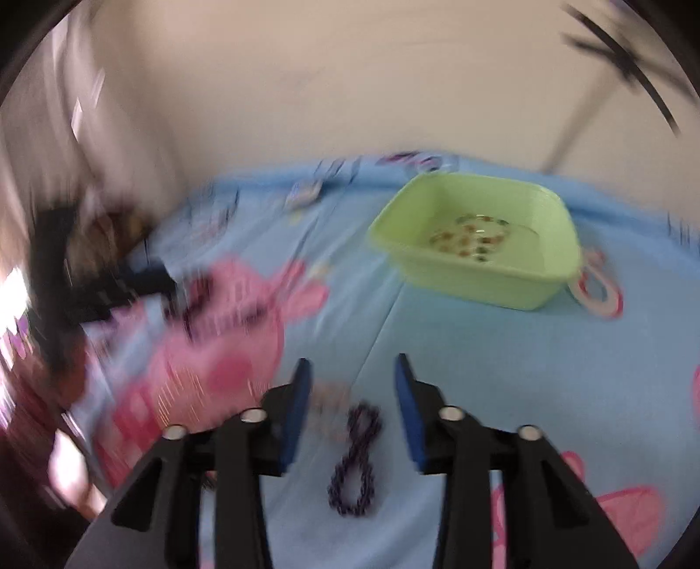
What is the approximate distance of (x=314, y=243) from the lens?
31.8 cm

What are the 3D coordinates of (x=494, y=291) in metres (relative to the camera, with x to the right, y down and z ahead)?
(0.103, -0.005, 0.176)

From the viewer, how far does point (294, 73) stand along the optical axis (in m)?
0.323

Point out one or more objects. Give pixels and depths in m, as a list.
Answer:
- blue Peppa Pig blanket (547,372): 0.146 m

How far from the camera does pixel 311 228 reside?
0.346 metres

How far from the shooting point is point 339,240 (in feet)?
1.016

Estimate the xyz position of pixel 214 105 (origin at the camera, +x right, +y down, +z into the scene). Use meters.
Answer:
(-0.308, -0.431, 0.425)

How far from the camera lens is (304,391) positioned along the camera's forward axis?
0.096 metres

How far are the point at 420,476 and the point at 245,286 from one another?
10.15 inches

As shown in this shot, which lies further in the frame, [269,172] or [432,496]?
[269,172]

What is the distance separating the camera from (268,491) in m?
0.136

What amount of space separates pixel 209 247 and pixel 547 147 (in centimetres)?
53.5

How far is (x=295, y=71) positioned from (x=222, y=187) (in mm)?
363

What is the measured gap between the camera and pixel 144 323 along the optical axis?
0.298 meters

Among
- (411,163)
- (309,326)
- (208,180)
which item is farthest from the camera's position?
(208,180)

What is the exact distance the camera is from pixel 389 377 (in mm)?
179

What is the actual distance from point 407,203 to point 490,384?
0.193 m

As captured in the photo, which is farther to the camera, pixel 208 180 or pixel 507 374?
pixel 208 180
